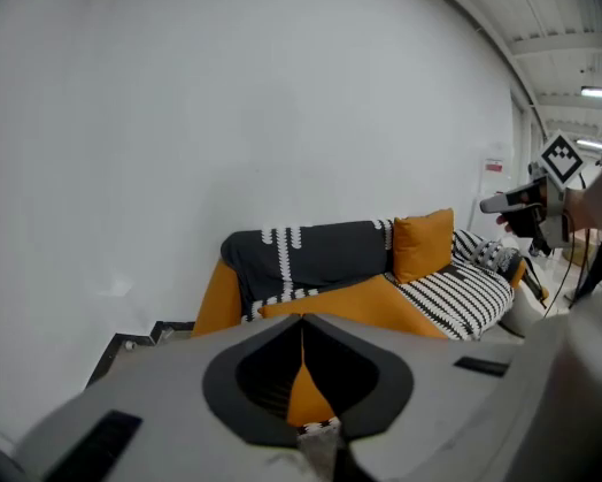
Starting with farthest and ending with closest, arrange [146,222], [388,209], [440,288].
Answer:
[388,209], [440,288], [146,222]

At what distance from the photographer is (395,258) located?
0.850 metres

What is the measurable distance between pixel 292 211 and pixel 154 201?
624 millimetres

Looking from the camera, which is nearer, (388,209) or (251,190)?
(251,190)

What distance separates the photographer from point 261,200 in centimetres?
73.2

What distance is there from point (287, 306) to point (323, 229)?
0.414 metres

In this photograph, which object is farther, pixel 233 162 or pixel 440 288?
pixel 440 288

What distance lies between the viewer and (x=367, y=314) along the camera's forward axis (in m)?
0.512

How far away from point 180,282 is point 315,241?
2.311ft

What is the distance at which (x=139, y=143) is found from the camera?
479 mm

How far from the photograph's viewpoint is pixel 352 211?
869mm

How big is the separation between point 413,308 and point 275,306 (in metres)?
0.461

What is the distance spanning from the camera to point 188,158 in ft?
1.892

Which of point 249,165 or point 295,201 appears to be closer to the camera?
point 249,165

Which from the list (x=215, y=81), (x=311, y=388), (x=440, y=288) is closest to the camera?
(x=311, y=388)

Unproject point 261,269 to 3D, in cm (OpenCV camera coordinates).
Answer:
(-17.2, 12.7, 74.1)

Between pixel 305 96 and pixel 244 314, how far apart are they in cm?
97.2

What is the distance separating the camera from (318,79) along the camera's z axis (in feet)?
1.935

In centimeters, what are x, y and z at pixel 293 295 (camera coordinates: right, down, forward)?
(-3.3, 25.1, 78.5)

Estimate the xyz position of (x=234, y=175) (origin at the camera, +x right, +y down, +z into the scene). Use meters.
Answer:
(-0.276, -0.274, 0.662)

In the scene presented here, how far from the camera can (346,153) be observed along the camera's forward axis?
75.4 centimetres

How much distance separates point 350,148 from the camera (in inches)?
29.55

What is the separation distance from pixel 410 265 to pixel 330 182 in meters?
0.574
